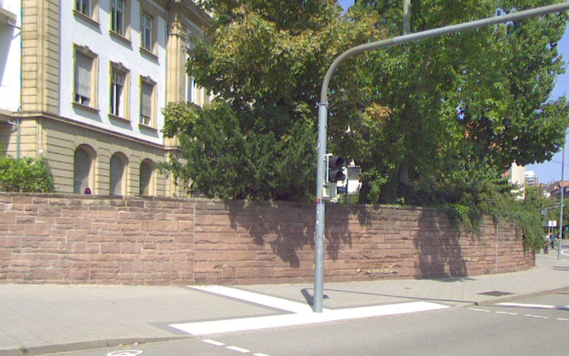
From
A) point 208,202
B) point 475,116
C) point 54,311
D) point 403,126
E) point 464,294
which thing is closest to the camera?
point 54,311

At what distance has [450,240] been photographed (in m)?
20.6

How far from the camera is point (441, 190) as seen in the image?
2444 cm

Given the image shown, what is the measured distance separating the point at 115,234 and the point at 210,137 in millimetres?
3498

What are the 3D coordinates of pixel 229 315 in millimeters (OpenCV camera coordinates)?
(-1046, 2504, 11009)

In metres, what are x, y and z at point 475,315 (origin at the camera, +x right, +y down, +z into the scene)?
(3.89, 2.68, 11.68)

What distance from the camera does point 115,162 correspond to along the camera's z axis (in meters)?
33.2

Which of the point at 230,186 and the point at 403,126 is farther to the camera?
the point at 403,126

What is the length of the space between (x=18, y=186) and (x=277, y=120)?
7.04 meters

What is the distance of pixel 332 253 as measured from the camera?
693 inches

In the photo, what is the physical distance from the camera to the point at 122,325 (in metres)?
9.36

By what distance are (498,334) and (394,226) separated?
31.9 ft

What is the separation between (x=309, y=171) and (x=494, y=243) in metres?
10.5

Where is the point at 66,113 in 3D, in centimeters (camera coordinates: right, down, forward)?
(-1046, -295, 2881)

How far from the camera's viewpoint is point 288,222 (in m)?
17.0

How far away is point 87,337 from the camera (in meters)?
8.16

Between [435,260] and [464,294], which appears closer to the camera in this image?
[464,294]

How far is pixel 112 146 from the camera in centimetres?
3219

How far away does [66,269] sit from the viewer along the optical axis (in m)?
15.0

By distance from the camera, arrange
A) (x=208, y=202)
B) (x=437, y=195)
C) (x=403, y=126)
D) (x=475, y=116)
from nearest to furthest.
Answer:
1. (x=208, y=202)
2. (x=403, y=126)
3. (x=437, y=195)
4. (x=475, y=116)

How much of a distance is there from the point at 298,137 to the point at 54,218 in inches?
260

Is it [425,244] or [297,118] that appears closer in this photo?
[297,118]

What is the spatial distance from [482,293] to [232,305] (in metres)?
7.07
